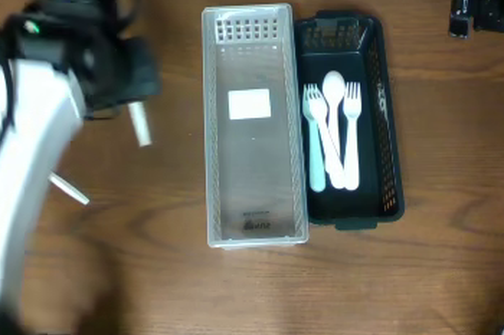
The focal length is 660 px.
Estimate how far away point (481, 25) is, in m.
0.70
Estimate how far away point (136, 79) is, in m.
0.71
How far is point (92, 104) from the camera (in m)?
0.71
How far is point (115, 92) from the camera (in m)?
0.68
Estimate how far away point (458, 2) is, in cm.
72.7
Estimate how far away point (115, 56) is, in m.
0.65
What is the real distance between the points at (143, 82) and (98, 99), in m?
0.05
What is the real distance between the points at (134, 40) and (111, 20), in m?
0.09
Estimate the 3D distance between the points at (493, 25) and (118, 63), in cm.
39.6
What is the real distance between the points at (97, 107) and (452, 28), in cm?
40.1
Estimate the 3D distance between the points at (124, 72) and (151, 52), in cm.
4.7
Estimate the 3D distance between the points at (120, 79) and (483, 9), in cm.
39.1
